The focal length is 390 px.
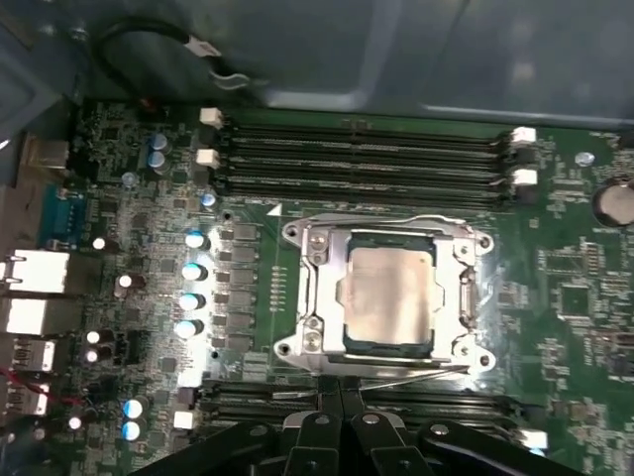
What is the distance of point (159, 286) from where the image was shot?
0.186m

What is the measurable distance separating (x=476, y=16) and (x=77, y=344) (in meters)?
0.212

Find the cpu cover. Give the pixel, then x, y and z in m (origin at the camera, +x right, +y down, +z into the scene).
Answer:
(388, 297), at (0.034, 0.025, 0.180)

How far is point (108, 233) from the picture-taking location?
18.9 cm

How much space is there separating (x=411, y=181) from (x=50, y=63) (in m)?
0.157

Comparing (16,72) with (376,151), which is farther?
(376,151)

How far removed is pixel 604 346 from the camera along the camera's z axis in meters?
0.186

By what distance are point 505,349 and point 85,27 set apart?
0.223 meters

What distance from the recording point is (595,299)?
0.189 meters

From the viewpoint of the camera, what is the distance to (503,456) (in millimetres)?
95

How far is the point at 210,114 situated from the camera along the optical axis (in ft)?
0.588

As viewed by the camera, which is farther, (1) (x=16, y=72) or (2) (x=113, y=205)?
(2) (x=113, y=205)

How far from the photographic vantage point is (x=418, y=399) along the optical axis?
0.179 m

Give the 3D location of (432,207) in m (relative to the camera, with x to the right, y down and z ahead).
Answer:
(0.058, -0.017, 0.193)

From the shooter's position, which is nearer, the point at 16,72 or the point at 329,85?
the point at 16,72

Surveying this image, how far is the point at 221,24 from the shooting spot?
0.146 metres

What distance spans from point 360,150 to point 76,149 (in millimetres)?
132

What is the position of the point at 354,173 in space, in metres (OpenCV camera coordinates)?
(0.019, -0.034, 0.194)
